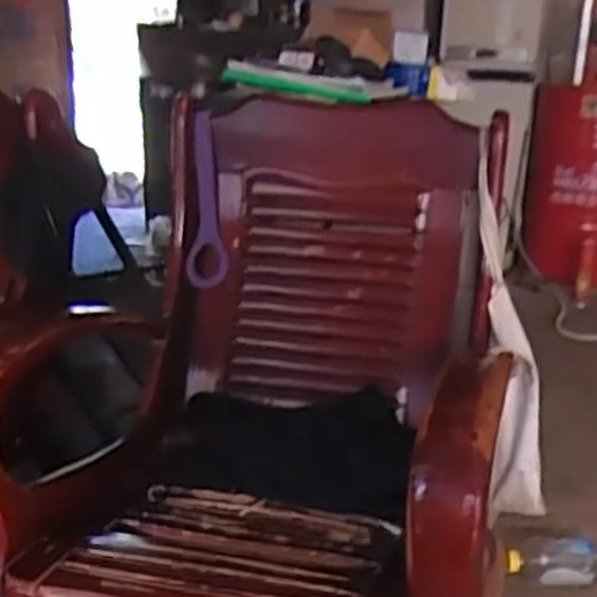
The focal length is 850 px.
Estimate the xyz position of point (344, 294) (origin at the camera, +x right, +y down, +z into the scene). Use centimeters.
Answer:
(8.2, -0.6, 151.5)

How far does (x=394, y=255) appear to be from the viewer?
1.525 m

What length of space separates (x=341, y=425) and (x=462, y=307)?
0.973 ft

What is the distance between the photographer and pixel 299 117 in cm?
164.9

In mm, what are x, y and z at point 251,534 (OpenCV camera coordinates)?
(-71, 350, 1234)

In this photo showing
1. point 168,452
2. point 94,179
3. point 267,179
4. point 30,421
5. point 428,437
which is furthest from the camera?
point 94,179

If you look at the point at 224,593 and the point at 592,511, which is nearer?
the point at 224,593

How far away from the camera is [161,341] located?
1511mm

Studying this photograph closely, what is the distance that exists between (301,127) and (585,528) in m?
1.034

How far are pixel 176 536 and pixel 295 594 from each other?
9.37 inches

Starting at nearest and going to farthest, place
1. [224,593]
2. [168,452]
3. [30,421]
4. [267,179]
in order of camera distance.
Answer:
[224,593], [168,452], [267,179], [30,421]

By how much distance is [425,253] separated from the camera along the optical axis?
151.6cm

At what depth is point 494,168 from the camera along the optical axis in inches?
57.70

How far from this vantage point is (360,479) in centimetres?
135.4

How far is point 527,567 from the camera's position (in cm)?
160.3

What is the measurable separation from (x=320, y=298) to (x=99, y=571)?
65.6cm

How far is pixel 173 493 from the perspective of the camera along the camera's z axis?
4.412ft

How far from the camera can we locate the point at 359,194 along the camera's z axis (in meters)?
1.561

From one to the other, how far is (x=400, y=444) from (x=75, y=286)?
1.155 meters

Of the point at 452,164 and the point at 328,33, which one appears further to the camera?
the point at 328,33

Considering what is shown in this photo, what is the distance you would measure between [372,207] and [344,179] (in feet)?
0.248

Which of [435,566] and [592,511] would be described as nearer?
[435,566]

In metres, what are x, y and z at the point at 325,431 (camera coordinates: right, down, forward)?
(0.046, 0.225, 1.423)
